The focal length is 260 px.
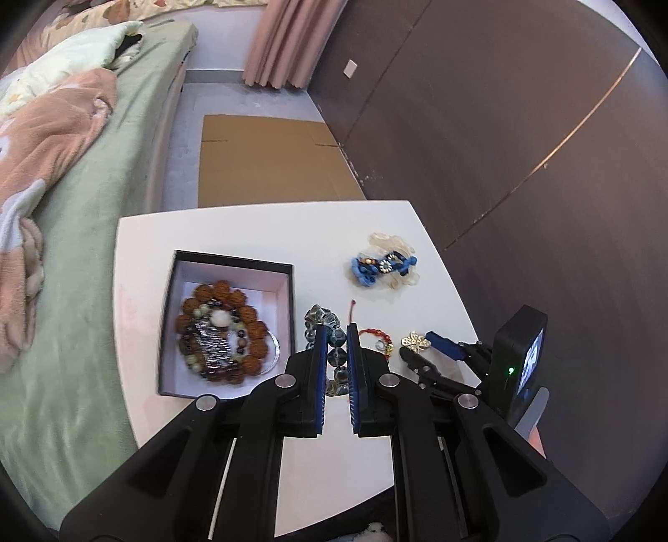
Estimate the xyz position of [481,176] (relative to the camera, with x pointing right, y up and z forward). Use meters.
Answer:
(0.423, 0.265, 0.619)

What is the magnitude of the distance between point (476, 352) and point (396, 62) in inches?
42.53

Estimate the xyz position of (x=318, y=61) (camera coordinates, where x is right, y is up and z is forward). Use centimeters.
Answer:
(-10.7, 135.7, 127.6)

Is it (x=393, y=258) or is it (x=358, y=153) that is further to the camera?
(x=358, y=153)

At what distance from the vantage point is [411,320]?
0.313 metres

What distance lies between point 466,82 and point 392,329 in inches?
31.06

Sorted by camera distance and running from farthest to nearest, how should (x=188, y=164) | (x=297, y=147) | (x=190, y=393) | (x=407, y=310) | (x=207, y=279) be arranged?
(x=297, y=147)
(x=188, y=164)
(x=407, y=310)
(x=207, y=279)
(x=190, y=393)

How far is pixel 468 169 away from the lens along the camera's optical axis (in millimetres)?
653

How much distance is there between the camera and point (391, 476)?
0.203 m

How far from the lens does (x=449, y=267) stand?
77.1cm

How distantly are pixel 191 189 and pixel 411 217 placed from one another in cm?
77.3

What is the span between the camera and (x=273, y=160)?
1.004m

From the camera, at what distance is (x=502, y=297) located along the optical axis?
0.609 metres

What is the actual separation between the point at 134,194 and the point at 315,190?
0.763 m

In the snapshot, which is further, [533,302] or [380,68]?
[380,68]

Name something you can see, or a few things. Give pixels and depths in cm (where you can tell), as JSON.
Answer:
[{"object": "green bed", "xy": [83, 209]}, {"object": "dark grey beaded bracelet", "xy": [321, 318]}, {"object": "black jewelry box", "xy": [227, 329], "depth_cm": 21.0}, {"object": "white table", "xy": [234, 234], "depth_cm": 27.7}]

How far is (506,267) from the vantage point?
59.2cm

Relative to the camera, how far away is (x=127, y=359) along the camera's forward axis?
0.166 m
